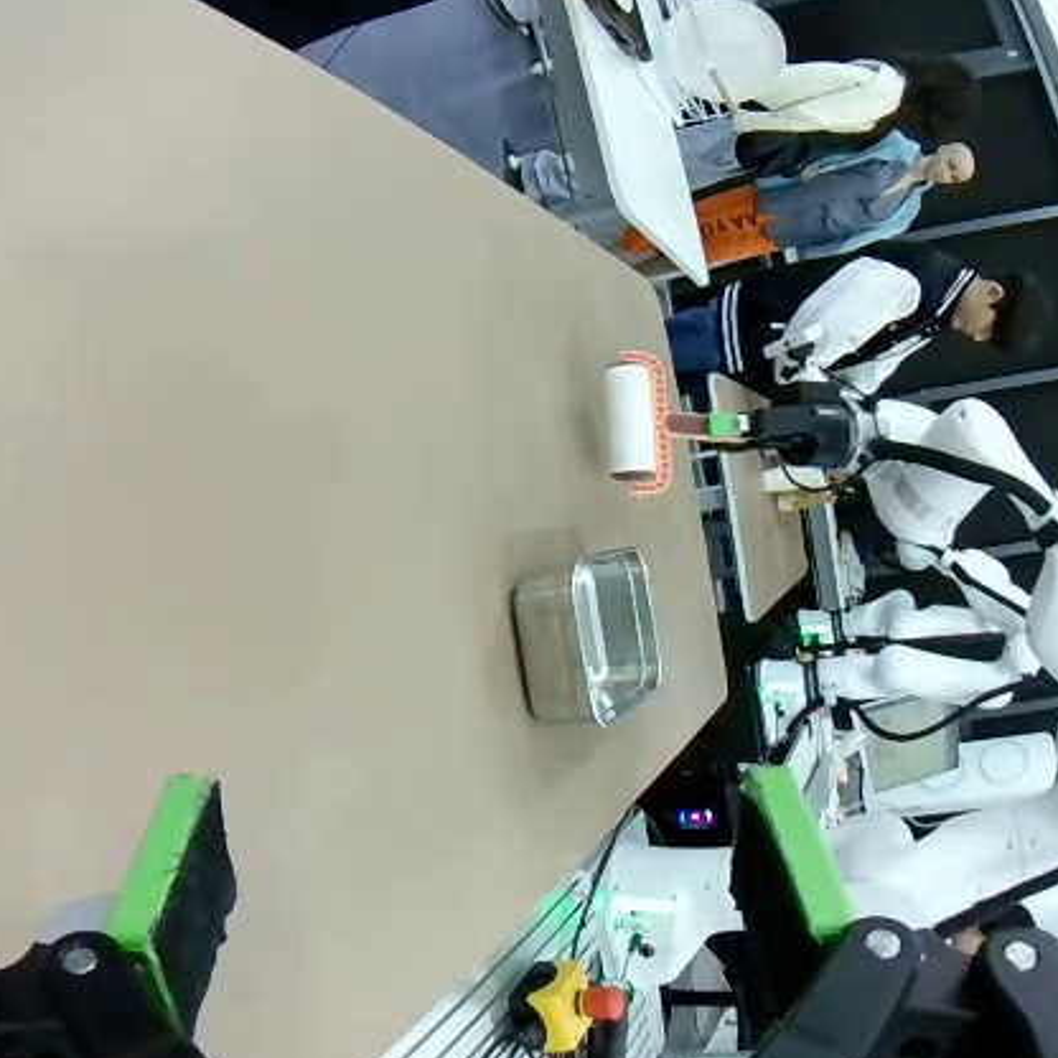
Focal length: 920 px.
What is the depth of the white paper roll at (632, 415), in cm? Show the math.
Physical size ≈ 10.5 cm
Edges: (632, 364), (632, 479)
Size in pixels = 479 - 364 = 115 px
Depth = focal length * physical size / size in pixels = 920 * 10.5 / 115 = 84.0 cm
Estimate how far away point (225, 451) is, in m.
0.429
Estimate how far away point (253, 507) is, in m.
0.439
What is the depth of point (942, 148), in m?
3.000
